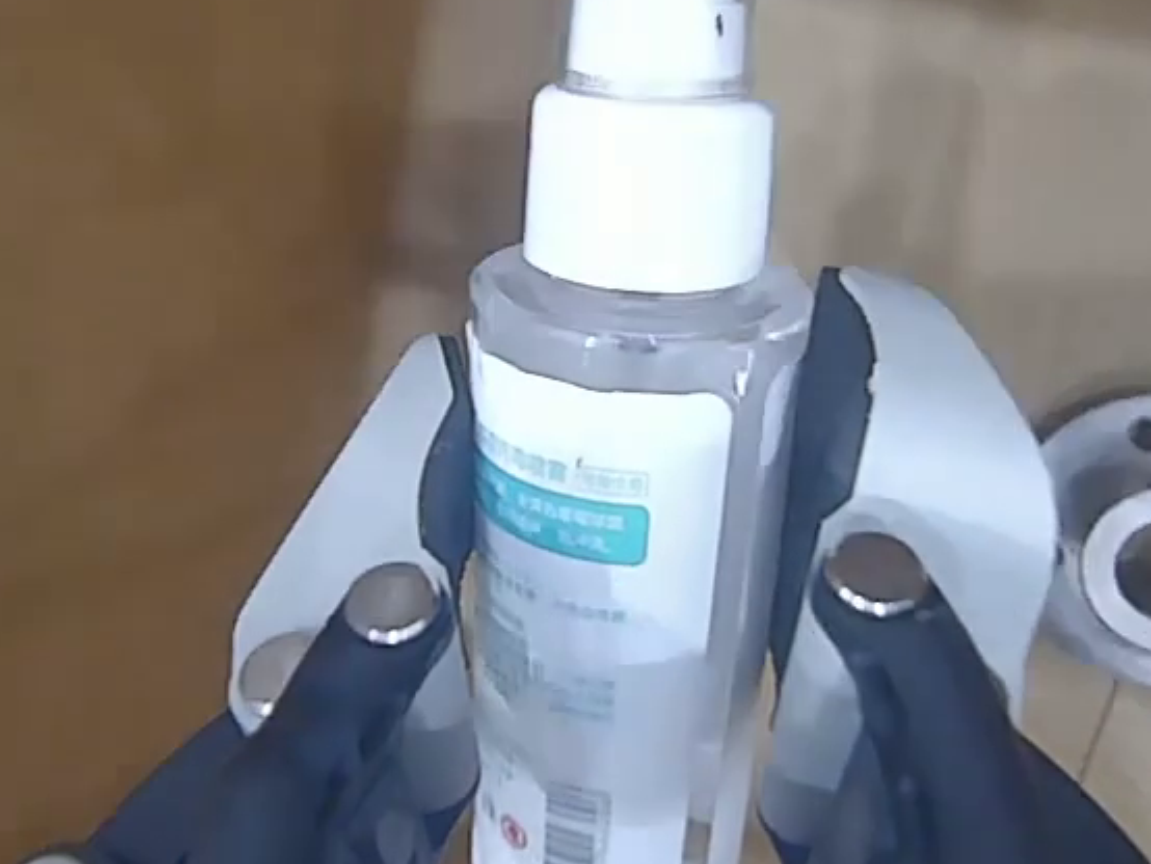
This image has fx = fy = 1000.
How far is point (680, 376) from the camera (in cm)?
9.9
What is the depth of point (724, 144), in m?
0.099
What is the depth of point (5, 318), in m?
0.147
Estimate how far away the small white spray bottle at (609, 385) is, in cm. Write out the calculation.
Real size ~ 3.4 cm
Opposite edges: (472, 385), (792, 385)
Apparent size = 792 - 472 = 320 px
Distance from the camera = focal length * real size / apparent size = 1000 * 3.4 / 320 = 10.6 cm
